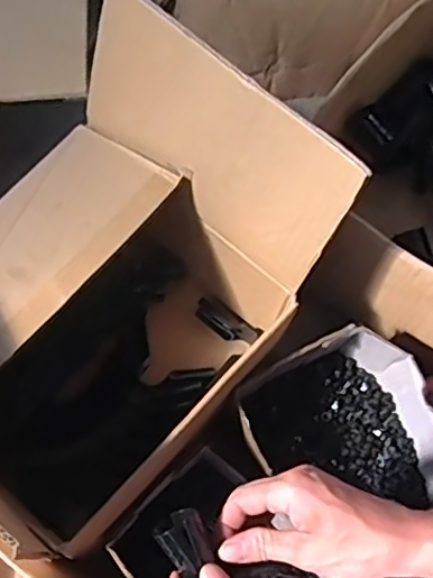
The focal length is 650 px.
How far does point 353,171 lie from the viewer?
0.512 metres

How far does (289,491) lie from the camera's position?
40.8 centimetres

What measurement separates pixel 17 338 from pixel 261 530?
0.259 meters

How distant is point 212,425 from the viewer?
607 mm

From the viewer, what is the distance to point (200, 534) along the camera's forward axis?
0.421m

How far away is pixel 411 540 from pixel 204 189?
34.7 cm

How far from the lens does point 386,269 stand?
653mm

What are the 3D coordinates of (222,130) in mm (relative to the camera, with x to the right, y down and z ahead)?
(1, -120, 564)

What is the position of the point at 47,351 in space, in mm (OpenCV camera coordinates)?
(-175, 66, 655)

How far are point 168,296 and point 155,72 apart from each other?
22.7 centimetres

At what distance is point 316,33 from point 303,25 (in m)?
0.020

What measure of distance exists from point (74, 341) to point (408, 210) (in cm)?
40.2

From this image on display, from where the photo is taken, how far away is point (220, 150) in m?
0.574

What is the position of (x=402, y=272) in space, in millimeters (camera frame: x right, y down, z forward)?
(167, -8, 638)

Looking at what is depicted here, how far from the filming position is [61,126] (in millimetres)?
799

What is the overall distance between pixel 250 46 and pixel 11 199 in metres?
0.337

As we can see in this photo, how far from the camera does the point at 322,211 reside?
0.542m

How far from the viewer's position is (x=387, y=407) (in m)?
0.676
